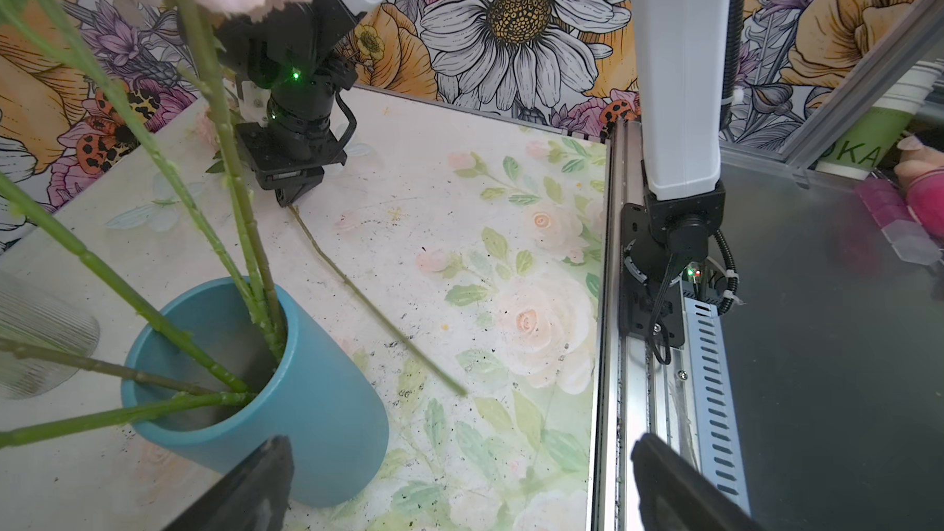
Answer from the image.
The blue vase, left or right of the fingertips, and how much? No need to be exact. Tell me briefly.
Best guess: 8 cm to the left.

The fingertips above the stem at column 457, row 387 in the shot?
No.

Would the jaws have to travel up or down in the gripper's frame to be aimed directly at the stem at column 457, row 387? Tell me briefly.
You'd move down.

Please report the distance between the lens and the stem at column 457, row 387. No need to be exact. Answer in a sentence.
The camera is 36 cm from the stem at column 457, row 387.

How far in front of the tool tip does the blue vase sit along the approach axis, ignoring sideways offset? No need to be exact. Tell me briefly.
Still 7 cm.

